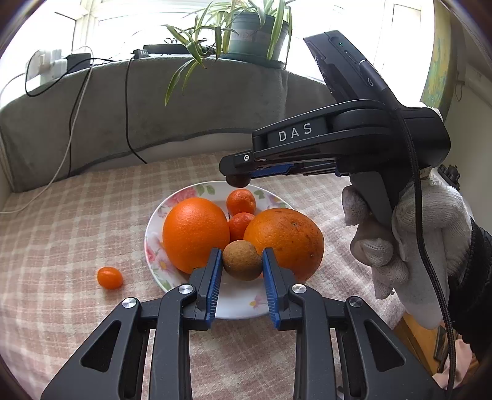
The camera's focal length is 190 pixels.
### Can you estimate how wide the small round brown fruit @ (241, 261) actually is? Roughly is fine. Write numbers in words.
One inch.

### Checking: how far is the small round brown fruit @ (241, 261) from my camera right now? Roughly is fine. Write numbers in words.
Four inches.

